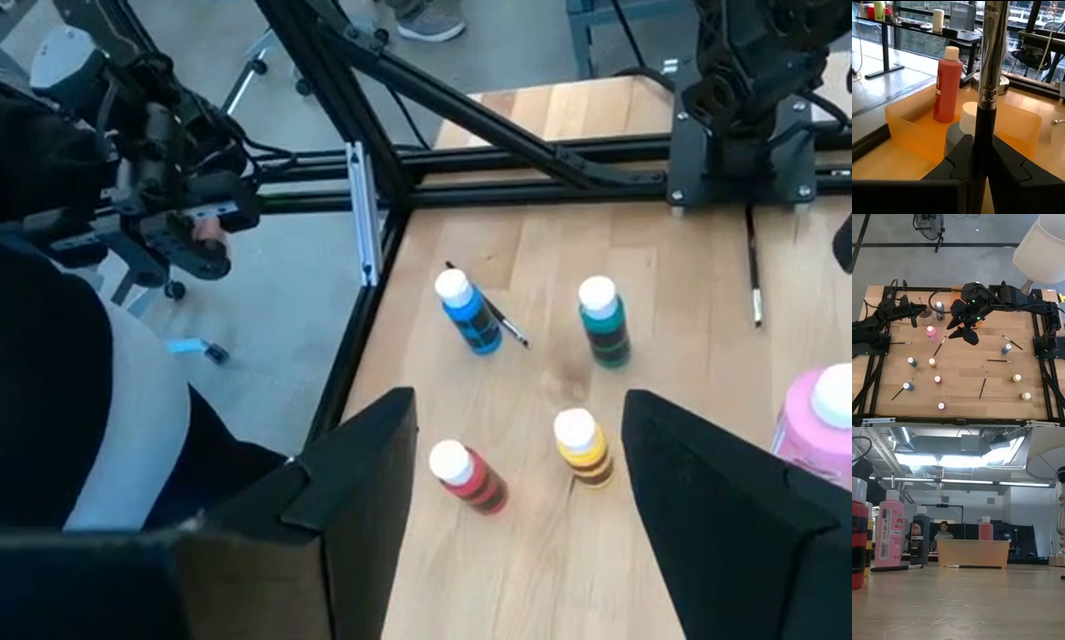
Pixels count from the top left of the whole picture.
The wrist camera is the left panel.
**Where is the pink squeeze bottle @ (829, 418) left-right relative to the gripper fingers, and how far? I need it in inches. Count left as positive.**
-6.7

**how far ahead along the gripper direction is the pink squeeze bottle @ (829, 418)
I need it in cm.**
15.8

